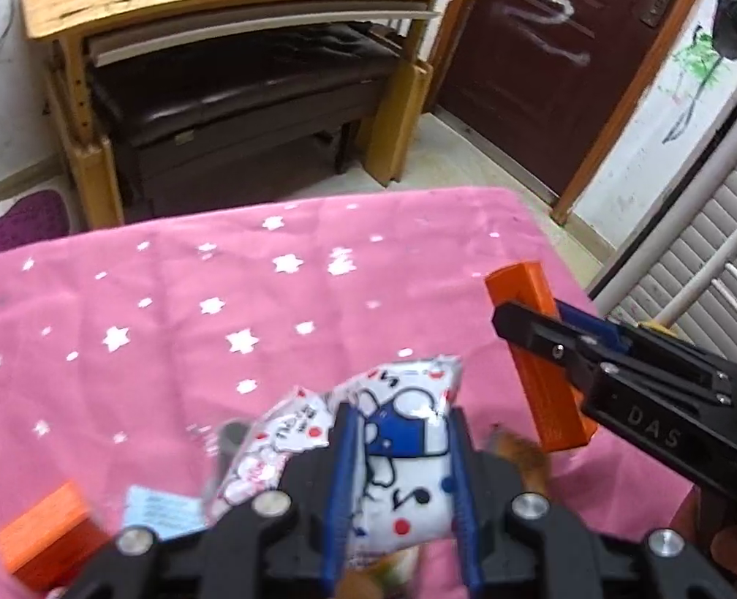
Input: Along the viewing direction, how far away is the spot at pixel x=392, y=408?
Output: ~5 in
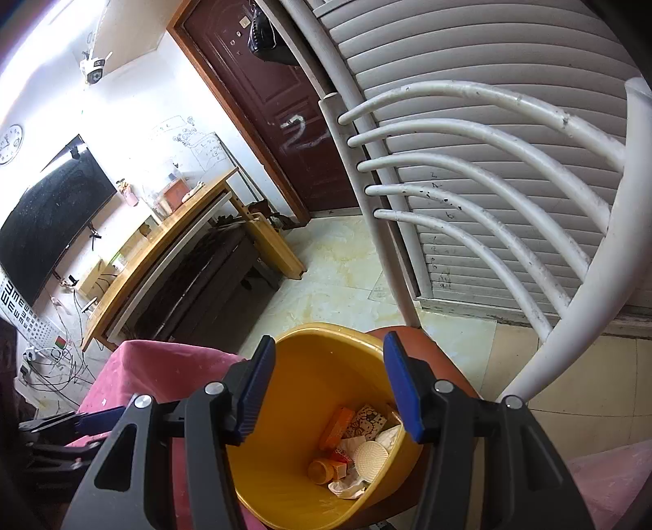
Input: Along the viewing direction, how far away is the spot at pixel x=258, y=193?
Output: ~76 in
